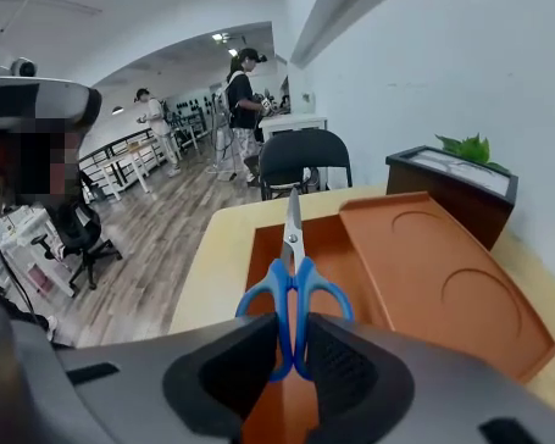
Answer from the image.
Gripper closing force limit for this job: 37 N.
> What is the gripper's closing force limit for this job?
The closing force limit is 37 N.
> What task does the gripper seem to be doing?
It seems to be moving a pair of scissors into or out of an open box.
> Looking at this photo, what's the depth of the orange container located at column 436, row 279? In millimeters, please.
The depth is 132mm.
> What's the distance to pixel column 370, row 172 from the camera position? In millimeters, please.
I'd estimate 920mm.
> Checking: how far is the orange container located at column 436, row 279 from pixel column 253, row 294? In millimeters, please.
164mm
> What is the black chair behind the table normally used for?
It is normally used for sitting on.
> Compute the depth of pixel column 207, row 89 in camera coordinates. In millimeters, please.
I'd say 4569mm.
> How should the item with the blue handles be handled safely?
Hold it by the handles with the blades closed, and keep the sharp tip away from people.
